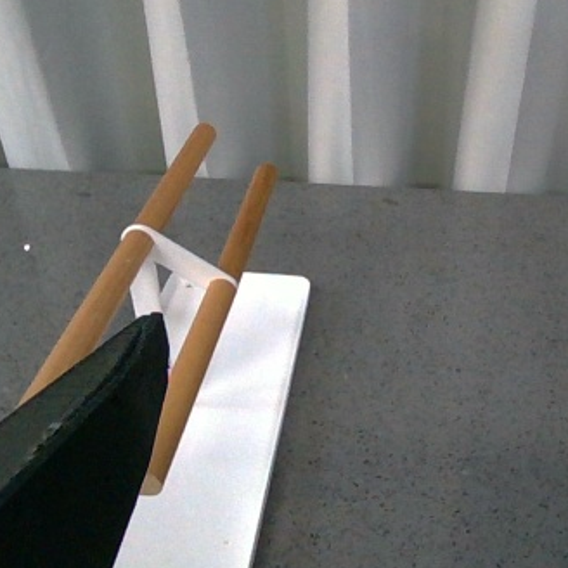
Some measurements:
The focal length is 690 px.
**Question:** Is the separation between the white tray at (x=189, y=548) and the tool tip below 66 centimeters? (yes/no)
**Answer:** Yes.

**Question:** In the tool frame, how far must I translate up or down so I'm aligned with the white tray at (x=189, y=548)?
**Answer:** Down by 26.6 centimeters.

